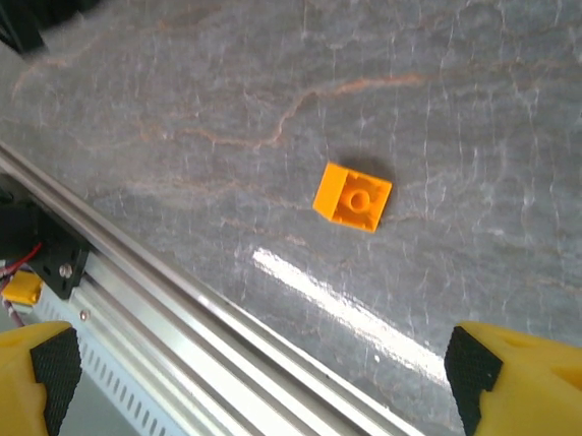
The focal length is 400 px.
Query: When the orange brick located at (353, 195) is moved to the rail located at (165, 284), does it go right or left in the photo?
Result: left
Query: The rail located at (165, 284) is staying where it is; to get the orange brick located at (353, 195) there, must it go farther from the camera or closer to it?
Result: farther
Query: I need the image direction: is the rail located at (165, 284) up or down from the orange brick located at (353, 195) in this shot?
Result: down
